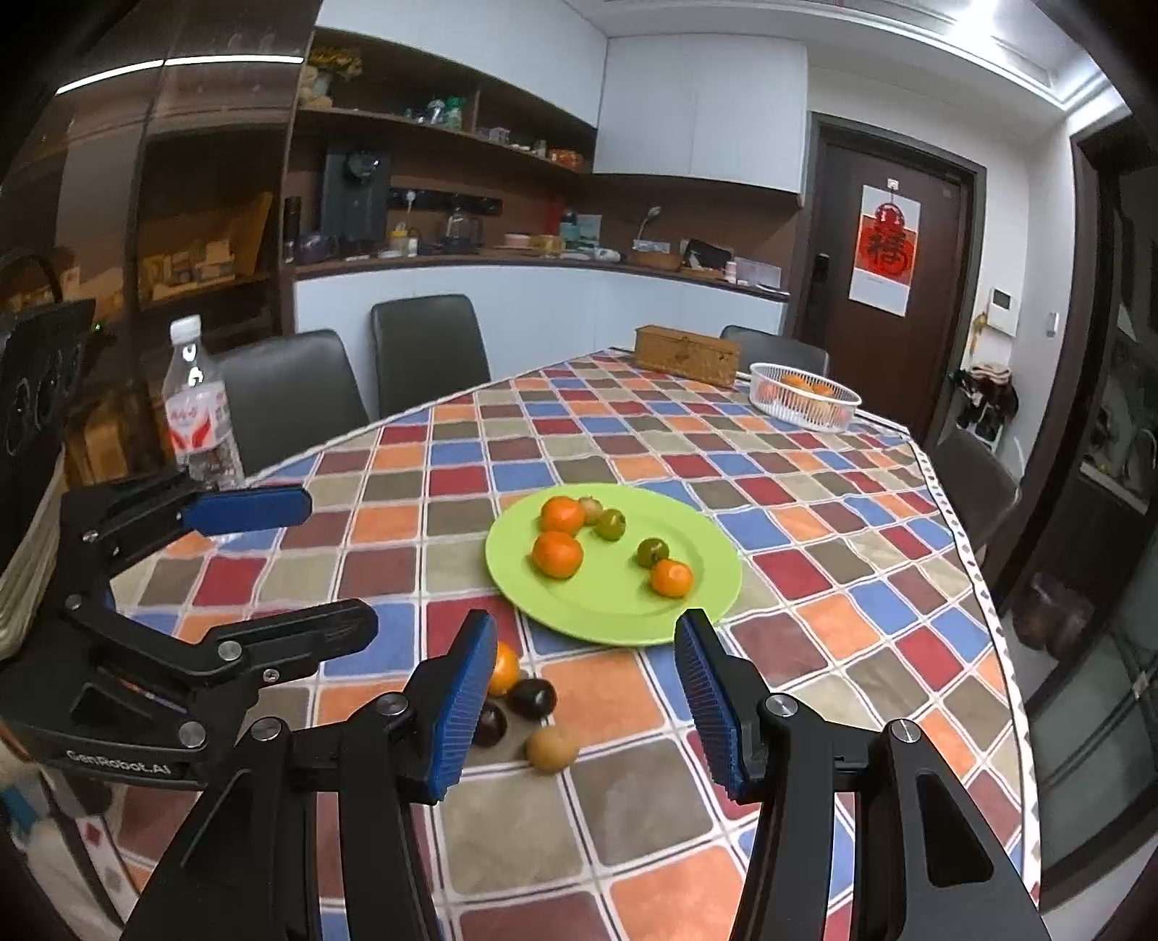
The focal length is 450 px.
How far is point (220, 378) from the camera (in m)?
0.65
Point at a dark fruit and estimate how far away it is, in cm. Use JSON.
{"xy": [533, 697], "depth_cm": 24.1}
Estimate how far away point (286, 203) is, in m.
0.83
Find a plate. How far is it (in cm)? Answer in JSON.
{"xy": [605, 602], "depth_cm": 34.2}
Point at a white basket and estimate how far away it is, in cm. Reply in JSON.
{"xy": [810, 410], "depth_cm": 80.2}
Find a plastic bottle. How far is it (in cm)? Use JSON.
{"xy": [203, 439], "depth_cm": 29.0}
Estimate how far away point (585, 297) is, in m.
1.95
